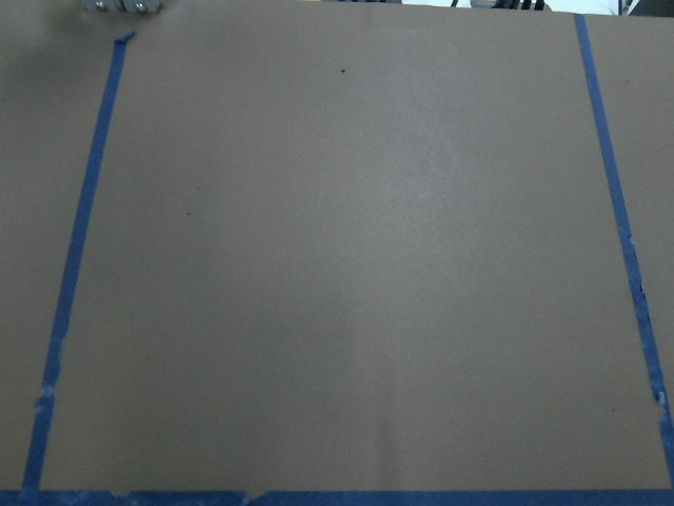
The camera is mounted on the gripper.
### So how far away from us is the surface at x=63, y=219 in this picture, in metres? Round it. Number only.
0.34

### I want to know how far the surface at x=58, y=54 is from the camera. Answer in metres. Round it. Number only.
0.40

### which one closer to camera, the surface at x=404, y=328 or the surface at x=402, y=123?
surface at x=404, y=328

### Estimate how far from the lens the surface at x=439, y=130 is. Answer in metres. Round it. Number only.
0.39

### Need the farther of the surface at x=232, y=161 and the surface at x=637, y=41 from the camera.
surface at x=637, y=41

